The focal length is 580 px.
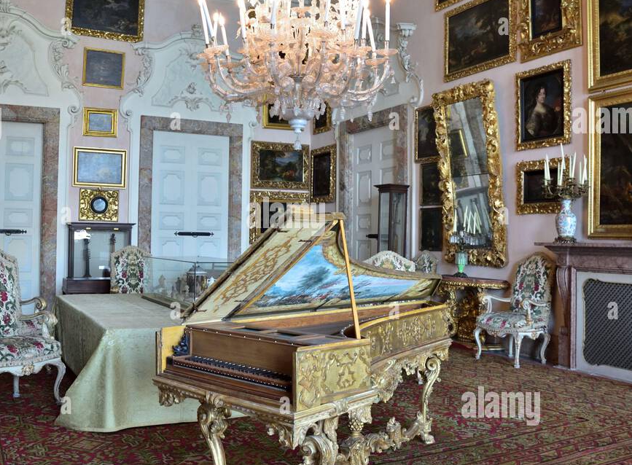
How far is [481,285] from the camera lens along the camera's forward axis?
6739 mm

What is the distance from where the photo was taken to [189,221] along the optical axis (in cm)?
1002

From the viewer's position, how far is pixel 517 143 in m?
6.90

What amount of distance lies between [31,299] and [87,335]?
3.11 feet

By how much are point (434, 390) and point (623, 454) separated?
65.9 inches

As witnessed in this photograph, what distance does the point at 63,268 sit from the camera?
354 inches

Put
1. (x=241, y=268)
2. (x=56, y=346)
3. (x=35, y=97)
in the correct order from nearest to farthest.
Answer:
(x=241, y=268) < (x=56, y=346) < (x=35, y=97)

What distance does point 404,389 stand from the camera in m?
4.97

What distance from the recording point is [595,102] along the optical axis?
6.08 m

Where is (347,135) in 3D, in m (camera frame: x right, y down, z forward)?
(0.52, -1.65, 10.04)

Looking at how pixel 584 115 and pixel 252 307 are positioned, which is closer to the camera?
pixel 252 307

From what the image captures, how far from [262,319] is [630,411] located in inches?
127

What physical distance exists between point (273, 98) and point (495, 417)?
3505 millimetres

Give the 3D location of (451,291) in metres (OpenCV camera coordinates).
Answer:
(1.66, 0.73, 7.21)

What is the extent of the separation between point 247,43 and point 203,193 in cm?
507

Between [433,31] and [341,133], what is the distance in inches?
96.4

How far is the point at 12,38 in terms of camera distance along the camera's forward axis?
8829 millimetres

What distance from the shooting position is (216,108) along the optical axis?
10229 mm

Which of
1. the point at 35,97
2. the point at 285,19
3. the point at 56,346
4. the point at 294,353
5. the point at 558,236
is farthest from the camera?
the point at 35,97

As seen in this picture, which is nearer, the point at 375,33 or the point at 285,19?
the point at 285,19

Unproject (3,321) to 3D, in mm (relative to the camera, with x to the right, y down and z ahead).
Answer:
(-2443, 698, 4376)

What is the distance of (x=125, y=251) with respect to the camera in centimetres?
678

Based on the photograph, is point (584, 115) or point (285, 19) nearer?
point (285, 19)
